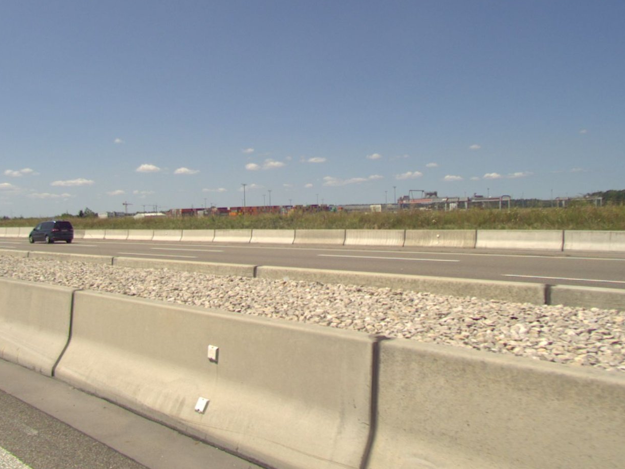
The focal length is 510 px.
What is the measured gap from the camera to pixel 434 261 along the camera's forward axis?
17.6 m

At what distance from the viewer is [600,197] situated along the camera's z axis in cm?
2493

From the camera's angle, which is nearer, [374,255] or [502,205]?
[374,255]

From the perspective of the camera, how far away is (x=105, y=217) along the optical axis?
49.5m

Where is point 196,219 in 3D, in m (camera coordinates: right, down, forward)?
(-9.49, -1.20, 40.72)

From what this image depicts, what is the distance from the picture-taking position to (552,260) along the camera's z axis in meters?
17.5

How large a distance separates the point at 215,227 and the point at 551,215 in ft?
75.4

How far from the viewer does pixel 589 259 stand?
1818 cm

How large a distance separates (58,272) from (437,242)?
19.9 meters

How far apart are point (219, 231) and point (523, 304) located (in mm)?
30344

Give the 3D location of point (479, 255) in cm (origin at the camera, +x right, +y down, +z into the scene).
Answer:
(660, 79, 2075)

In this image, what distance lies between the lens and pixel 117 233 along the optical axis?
1624 inches

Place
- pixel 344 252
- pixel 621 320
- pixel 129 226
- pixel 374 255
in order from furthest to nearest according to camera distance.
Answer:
pixel 129 226 → pixel 344 252 → pixel 374 255 → pixel 621 320

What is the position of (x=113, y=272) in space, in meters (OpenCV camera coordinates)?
(-2.80, 0.51, 6.97)

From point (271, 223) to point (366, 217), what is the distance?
288 inches

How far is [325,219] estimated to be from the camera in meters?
32.8

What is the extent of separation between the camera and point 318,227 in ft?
107

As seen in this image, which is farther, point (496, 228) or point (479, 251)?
point (496, 228)

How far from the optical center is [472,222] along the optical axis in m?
26.8

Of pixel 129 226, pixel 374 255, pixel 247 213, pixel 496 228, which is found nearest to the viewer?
pixel 374 255

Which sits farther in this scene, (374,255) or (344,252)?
(344,252)

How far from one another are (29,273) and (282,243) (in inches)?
906

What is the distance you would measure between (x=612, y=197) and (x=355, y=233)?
38.8ft
